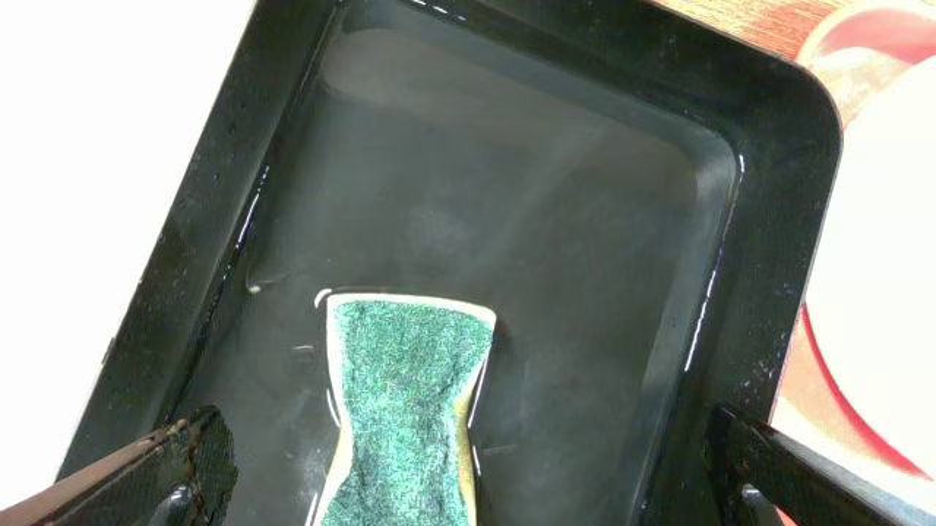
Find the black tray at pixel (550, 161) in the image. Is the green sponge to the right or left of it?
Answer:
Left
Image-space vertical direction needed to move the green sponge onto the black tray at pixel (550, 161): up or down?
Answer:
Up
In the direction the gripper is pointing, would moving 0.89 in leave the fingertips short of the green sponge?
Answer:
Yes
Does pushing the gripper 5.7 in ahead make its fingertips overshoot the black tray at pixel (550, 161)?
Answer:
Yes
